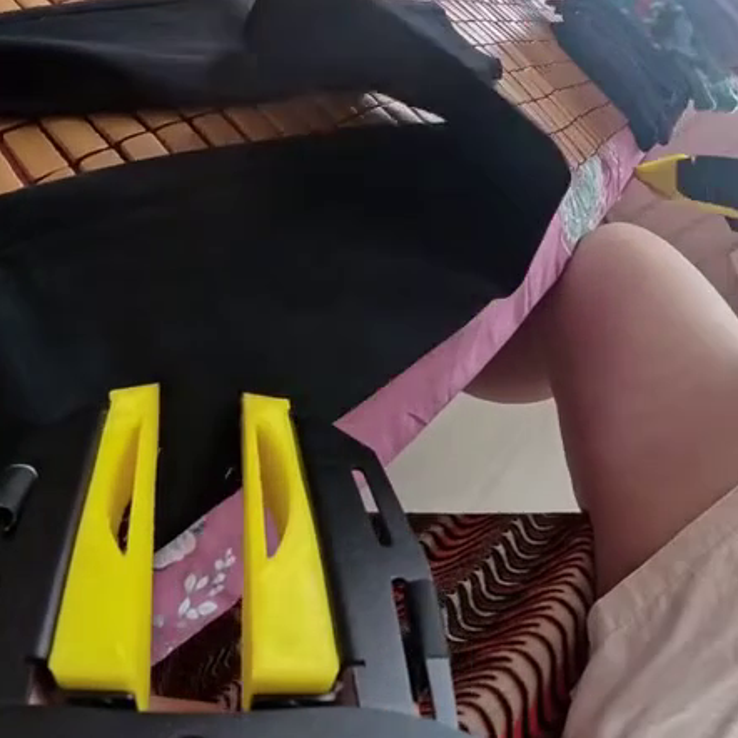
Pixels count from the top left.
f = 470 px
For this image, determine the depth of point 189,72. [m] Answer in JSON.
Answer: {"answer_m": 0.236}
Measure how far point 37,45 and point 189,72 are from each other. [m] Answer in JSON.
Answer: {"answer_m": 0.092}
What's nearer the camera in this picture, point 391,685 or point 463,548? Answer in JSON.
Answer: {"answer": "point 391,685"}
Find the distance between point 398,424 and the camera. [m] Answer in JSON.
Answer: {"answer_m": 0.265}
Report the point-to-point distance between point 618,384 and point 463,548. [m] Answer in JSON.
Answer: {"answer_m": 0.182}
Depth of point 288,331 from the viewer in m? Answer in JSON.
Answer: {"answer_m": 0.218}
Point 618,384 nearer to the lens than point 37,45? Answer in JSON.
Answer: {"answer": false}
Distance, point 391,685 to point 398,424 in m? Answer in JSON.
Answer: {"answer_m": 0.204}
